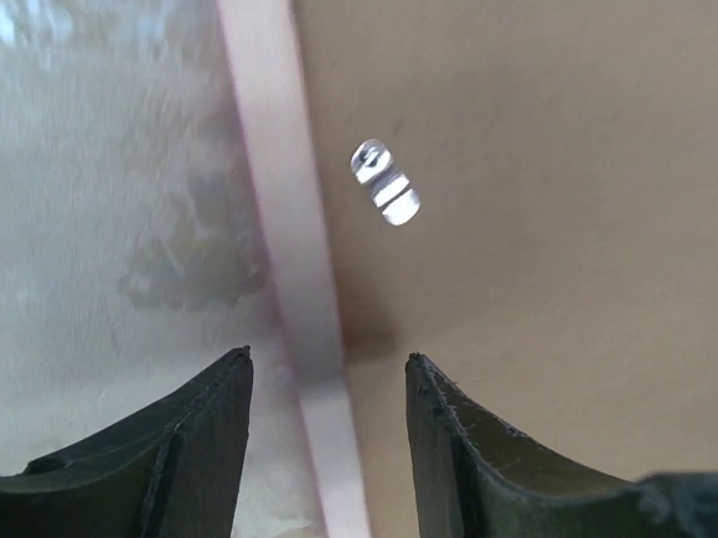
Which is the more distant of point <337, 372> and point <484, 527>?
point <337, 372>
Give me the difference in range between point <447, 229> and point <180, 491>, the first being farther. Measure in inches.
By about 2.5 in.
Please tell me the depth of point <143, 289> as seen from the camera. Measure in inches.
About 5.6 in.
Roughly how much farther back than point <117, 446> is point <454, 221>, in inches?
It's 2.6 in deeper.
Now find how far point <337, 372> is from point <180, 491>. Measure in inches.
It's about 3.2 in.
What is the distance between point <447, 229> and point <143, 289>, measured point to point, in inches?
Approximately 3.3 in.
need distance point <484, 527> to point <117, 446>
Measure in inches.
Straight line: 2.2 in.
